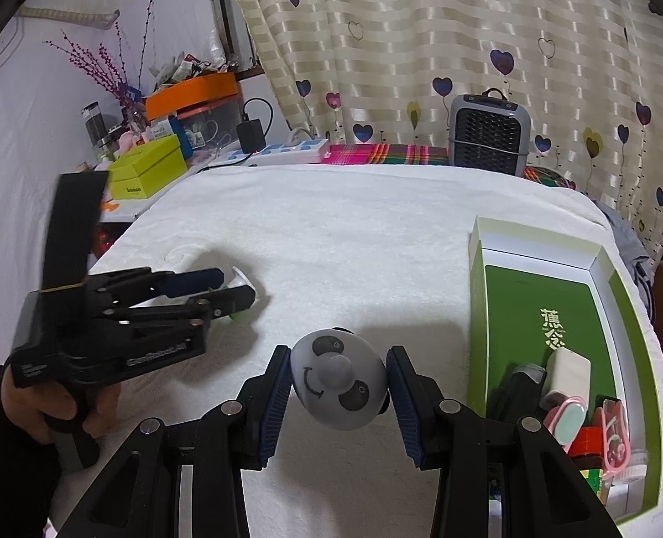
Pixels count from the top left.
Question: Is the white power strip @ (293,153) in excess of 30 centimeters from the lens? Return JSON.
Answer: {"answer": true}

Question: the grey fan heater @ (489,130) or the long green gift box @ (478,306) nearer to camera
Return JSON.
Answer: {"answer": "long green gift box"}

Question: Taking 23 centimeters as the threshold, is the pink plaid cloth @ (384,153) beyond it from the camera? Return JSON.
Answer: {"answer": true}

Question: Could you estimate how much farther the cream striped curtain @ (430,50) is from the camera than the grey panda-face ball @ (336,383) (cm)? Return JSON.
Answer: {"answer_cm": 34.1}

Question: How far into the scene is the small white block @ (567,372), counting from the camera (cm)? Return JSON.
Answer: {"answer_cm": 11.6}

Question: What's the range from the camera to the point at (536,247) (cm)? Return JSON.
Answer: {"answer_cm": 21.1}

